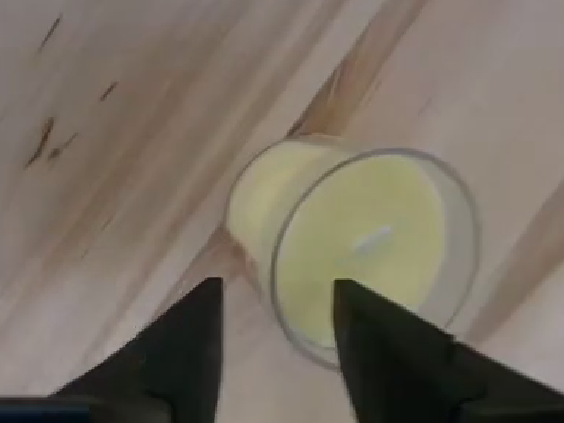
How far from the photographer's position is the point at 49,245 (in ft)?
0.390

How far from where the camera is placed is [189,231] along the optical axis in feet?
0.433

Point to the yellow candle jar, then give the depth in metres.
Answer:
(356, 246), 0.108 metres

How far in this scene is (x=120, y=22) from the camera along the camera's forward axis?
113 mm

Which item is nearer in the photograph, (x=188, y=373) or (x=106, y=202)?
(x=188, y=373)

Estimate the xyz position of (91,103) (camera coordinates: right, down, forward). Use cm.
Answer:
(-4.8, -2.7, 11.5)

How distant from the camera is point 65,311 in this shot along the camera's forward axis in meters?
0.125

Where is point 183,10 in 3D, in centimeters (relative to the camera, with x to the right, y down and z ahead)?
(-2.5, -5.0, 11.7)

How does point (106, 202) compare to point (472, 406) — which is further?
point (106, 202)

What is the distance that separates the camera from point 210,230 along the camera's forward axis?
134 millimetres

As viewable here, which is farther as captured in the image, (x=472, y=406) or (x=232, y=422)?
(x=232, y=422)

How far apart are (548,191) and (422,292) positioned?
0.087m

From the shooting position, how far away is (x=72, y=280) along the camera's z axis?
0.123 metres

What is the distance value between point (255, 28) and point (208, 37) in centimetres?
1.3

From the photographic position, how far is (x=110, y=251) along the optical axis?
12.5cm

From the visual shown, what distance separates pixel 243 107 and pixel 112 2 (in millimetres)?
42

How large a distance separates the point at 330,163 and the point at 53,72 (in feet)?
0.229

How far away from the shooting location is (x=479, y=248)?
0.171 m
